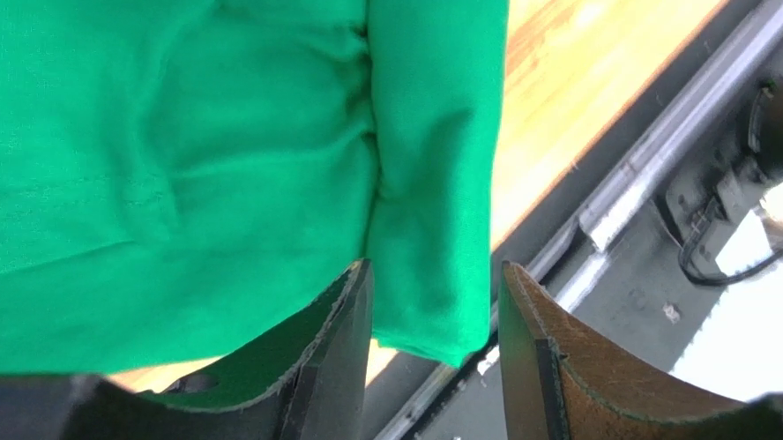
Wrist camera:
<question>Would you say the shirt at (132, 122) is less than 4 centimeters from the gripper's fingertips? Return a boolean.</question>
<answer>false</answer>
